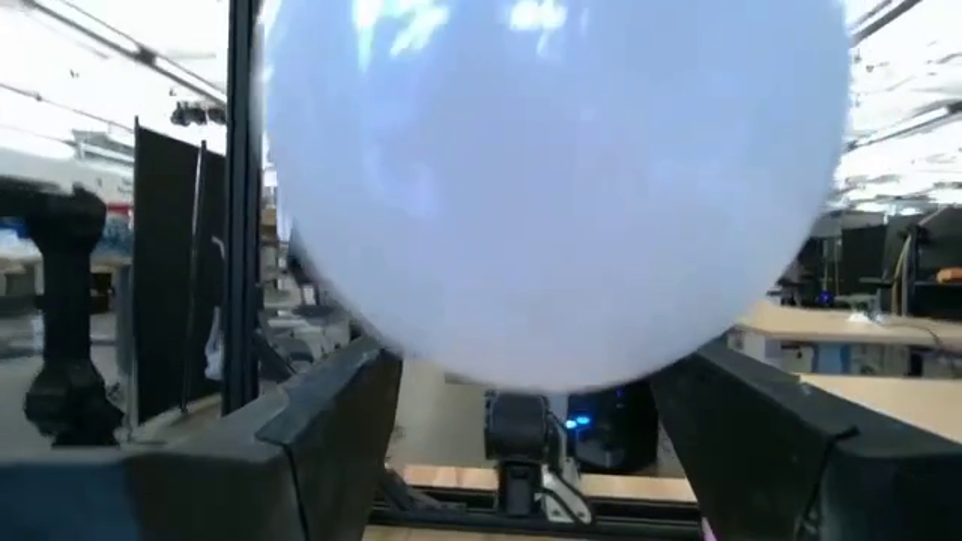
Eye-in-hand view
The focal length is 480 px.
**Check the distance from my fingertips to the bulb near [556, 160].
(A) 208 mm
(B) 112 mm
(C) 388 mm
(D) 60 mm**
D

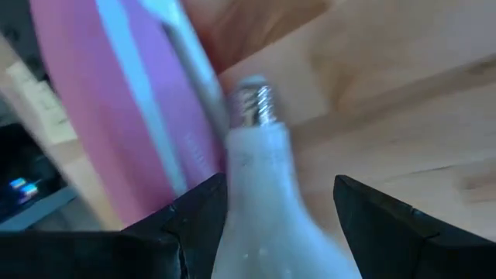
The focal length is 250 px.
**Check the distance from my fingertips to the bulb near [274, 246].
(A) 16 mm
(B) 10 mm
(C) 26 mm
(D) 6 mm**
C

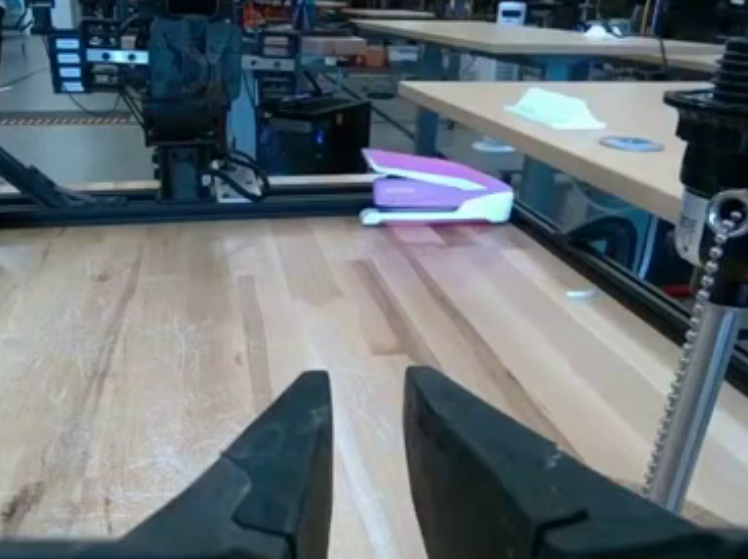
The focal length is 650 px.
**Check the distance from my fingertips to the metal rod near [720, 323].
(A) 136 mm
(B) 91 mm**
A

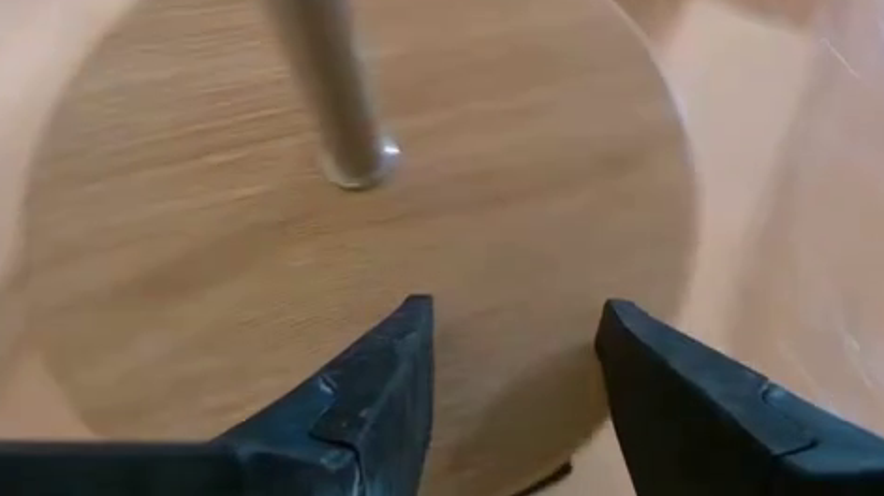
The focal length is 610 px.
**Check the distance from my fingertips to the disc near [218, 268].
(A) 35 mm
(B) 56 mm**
B

